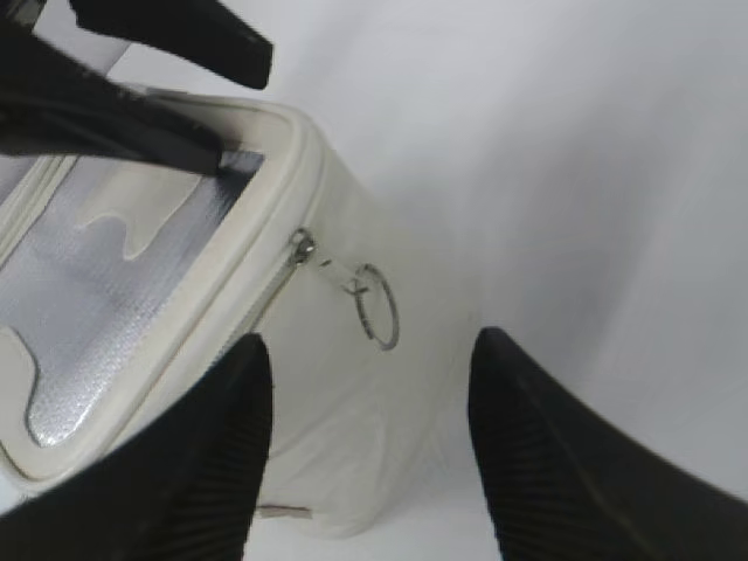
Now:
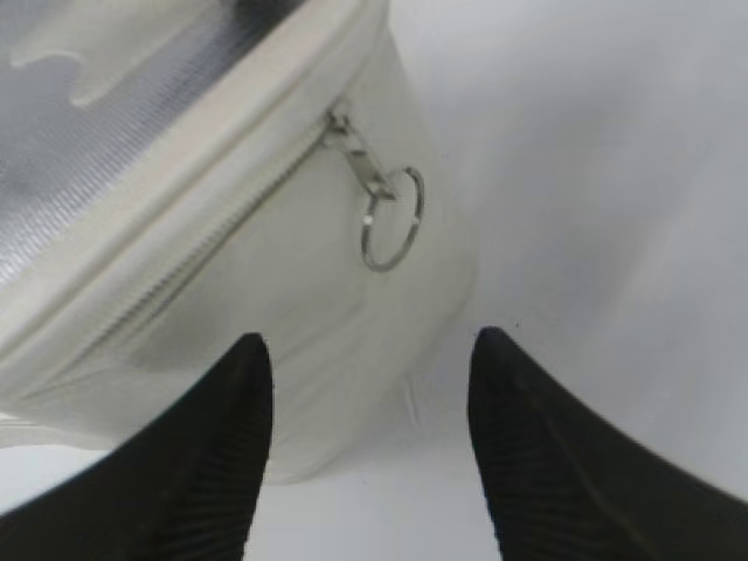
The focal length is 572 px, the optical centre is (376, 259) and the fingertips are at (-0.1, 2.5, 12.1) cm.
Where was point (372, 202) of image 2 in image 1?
[356, 296]
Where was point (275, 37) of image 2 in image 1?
[245, 196]
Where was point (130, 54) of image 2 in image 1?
[159, 214]
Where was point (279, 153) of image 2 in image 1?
[260, 279]
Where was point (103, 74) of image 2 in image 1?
[143, 231]
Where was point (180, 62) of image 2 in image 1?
[193, 220]
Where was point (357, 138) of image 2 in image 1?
[322, 252]
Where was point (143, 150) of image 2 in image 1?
[172, 290]
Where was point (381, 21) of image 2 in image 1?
[320, 168]
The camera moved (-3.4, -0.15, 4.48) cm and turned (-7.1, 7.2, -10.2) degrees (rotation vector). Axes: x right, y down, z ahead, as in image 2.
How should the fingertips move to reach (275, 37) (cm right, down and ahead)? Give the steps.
Same point in image 1: (245, 196)
Lens distortion: small
With the camera's turn undone = (245, 196) rotated by (7.1, -7.2, 10.2) degrees = (184, 89)
Parallax in x = 184 - 275 = -91 px
Pixels from centre = 184 - 376 = -192 px
Depth = (focal length × move right - pixels from centre × move ahead) / parallax = (572 × (-3.4) - (-192) × 4.48) / (-91) = (-1944.8 - (-860.16)) / (-91) = -1084.64 / (-91) = 11.9 cm
Right of the camera = (x - centre x) × depth / focal length = (275 - 376) × 11.9 / 572 = -2.1 cm
Down from the camera = (y - centre y) × depth / focal length = (37 - 259) × 11.9 / 572 = -4.6 cm
Offset = (right, down, depth) - fingertips = (-2.1, -4.6, 11.9) - (-0.1, 2.5, 12.1) = (-2.0, -7.1, -0.2) cm
Is that point where the fingertips would close? no
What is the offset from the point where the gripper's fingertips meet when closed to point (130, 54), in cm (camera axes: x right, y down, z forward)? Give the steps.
Same point in image 1: (159, 214)
Lens distortion: small
With the camera's turn undone = (159, 214) rotated by (7.1, -7.2, 10.2) degrees = (86, 89)
Parallax in x = 86 - 130 = -44 px
Pixels from centre = 86 - 376 = -290 px
Depth = (focal length × move right - pixels from centre × move ahead) / parallax = (572 × (-3.4) - (-290) × 4.48) / (-44) = (-1944.8 - (-1299.2)) / (-44) = -645.6 / (-44) = 14.7 cm
Right of the camera = (x - centre x) × depth / focal length = (130 - 376) × 14.7 / 572 = -6.3 cm
Down from the camera = (y - centre y) × depth / focal length = (54 - 259) × 14.7 / 572 = -5.3 cm
Offset = (right, down, depth) - fingertips = (-6.3, -5.3, 14.7) - (-0.1, 2.5, 12.1) = (-6.2, -7.8, 2.6) cm
Is that point where the fingertips would close? no
